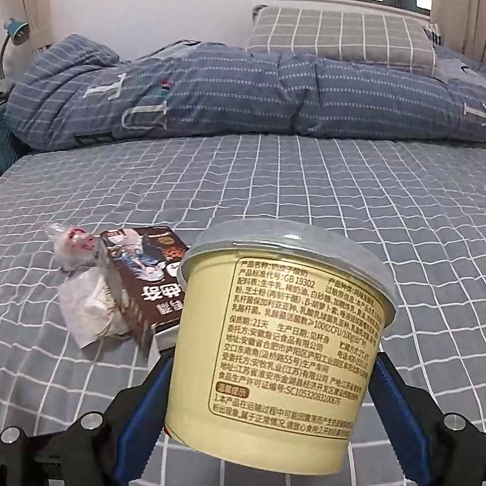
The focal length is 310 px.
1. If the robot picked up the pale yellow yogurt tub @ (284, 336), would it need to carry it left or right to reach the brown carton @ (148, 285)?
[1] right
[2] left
2
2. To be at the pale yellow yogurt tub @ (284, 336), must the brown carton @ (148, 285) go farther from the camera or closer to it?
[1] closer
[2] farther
1
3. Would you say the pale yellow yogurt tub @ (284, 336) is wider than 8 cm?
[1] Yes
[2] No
2
